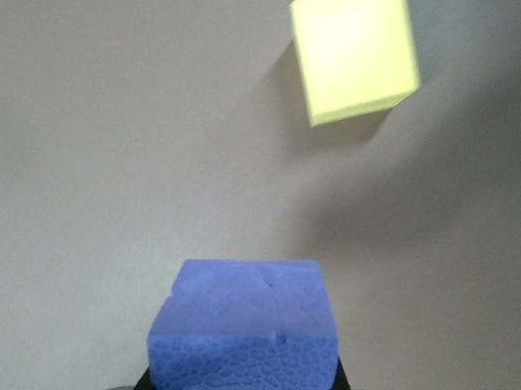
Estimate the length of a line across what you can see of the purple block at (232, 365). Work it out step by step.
Physical size ≈ 5.6 cm
Edges: (150, 365), (336, 365)
Apparent size = 336 - 150 = 186 px
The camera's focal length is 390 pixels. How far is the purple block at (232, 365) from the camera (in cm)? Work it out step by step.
Depth = focal length * physical size / apparent size = 390 * 5.6 / 186 = 11.7 cm
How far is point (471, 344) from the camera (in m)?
0.296
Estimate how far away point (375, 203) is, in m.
0.285
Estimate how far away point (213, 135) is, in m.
0.288
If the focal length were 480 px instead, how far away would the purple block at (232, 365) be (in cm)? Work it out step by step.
Depth = focal length * physical size / apparent size = 480 * 5.6 / 186 = 14.5 cm
